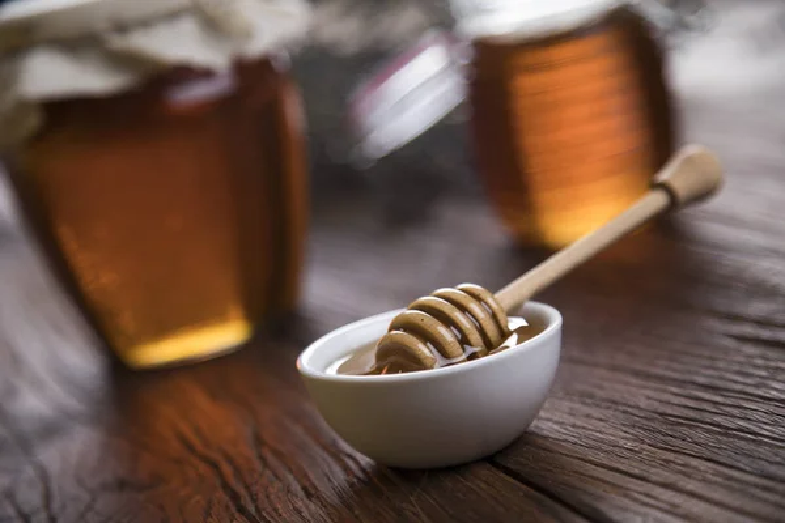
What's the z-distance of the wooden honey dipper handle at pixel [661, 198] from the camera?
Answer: ~52.0 centimetres
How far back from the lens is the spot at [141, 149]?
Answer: ~62.4 centimetres
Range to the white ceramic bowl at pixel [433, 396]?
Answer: ~43.7 centimetres
